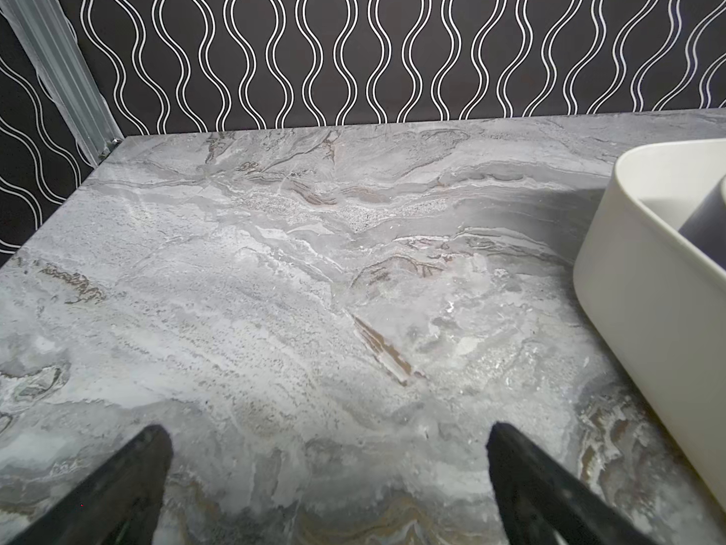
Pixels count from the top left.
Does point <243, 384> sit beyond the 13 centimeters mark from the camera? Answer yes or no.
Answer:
yes
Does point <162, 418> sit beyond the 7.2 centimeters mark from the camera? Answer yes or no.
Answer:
yes
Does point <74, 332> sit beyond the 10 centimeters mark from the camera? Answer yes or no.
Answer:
yes
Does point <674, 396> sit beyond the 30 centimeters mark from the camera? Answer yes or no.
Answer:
no
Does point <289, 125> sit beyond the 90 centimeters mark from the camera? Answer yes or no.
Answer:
no
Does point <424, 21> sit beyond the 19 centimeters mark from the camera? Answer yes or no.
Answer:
yes
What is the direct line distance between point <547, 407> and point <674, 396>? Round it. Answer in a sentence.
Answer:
The Euclidean distance from point <547, 407> to point <674, 396> measures 5 centimeters.
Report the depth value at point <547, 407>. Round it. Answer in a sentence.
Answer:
The range from the camera to point <547, 407> is 18 centimeters.
